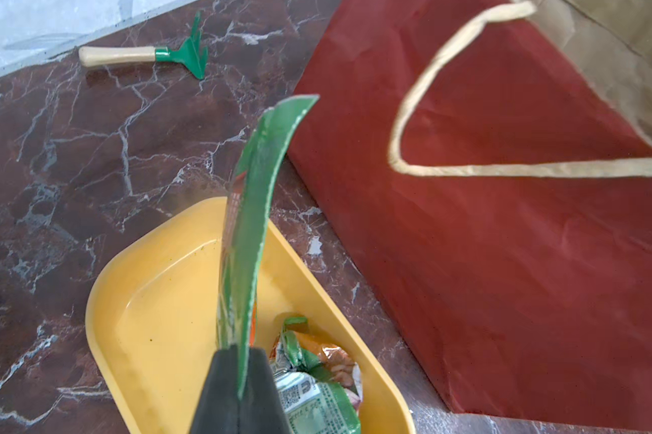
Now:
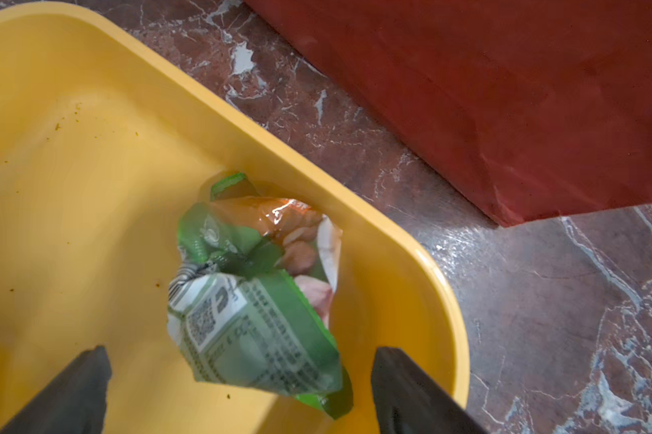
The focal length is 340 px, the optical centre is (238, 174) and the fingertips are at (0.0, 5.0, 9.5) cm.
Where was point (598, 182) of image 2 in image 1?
[499, 398]
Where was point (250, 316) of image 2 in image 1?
[320, 400]
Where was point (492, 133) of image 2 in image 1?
[450, 349]
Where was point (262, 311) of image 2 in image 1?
[327, 399]
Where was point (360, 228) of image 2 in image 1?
[372, 378]
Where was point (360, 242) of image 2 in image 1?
[370, 387]
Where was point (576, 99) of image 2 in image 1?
[487, 348]
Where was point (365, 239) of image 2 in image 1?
[373, 386]
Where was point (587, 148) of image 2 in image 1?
[492, 376]
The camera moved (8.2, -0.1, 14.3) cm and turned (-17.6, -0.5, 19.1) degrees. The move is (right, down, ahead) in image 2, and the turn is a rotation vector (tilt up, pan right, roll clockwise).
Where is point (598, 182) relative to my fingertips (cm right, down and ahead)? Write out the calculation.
In image 1: (499, 398)
Lens distortion: small
Without the rotation = (499, 398) rotated by (17.6, 0.5, -19.1) degrees = (514, 189)
Parallax in x = 514 - 598 = -84 px
Pixels from centre = 514 - 238 = 276 px
Depth = (focal length · move right - pixels from centre · move ahead) / parallax = (340 · 8.2 - 276 · 14.3) / (-84) = (2788 - 3946.8) / (-84) = -1158.8 / (-84) = 13.8 cm
Right of the camera = (x - centre x) · depth / focal length = (598 - 238) · 13.8 / 340 = 14.6 cm
Down from the camera = (y - centre y) · depth / focal length = (182 - 174) · 13.8 / 340 = 0.3 cm
Offset = (right, down, depth) - fingertips = (14.6, 0.3, 13.8) - (0.0, 5.0, 9.5) = (14.6, -4.7, 4.3) cm
Is that point where the fingertips would close? no
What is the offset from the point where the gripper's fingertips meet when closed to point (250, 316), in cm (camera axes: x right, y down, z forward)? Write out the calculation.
In image 1: (320, 400)
Lens distortion: small
Without the rotation = (320, 400) rotated by (17.6, 0.5, -19.1) degrees = (358, 240)
Parallax in x = 358 - 250 = 108 px
Pixels from centre = 358 - 238 = 120 px
Depth = (focal length · move right - pixels from centre · move ahead) / parallax = (340 · 8.2 - 120 · 14.3) / 108 = (2788 - 1716) / 108 = 1072 / 108 = 9.9 cm
Right of the camera ≈ 0.3 cm
Down from the camera ≈ 3.9 cm
Offset = (right, down, depth) - fingertips = (0.3, 3.9, 9.9) - (0.0, 5.0, 9.5) = (0.3, -1.1, 0.4) cm
Is that point where the fingertips would close? maybe
